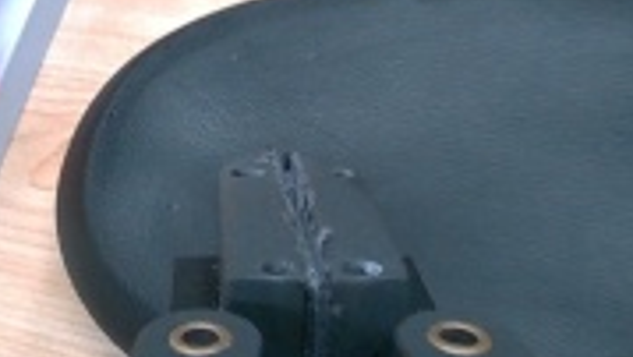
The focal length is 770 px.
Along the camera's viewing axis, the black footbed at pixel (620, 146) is fourteen centimetres out.
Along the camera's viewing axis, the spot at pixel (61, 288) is sixteen centimetres out.
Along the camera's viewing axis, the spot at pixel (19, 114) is eighteen centimetres out.
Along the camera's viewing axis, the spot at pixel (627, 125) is fourteen centimetres out.
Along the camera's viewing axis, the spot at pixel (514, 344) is seven centimetres out.
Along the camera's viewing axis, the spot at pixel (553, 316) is twelve centimetres out.
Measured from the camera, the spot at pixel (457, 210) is thirteen centimetres away.
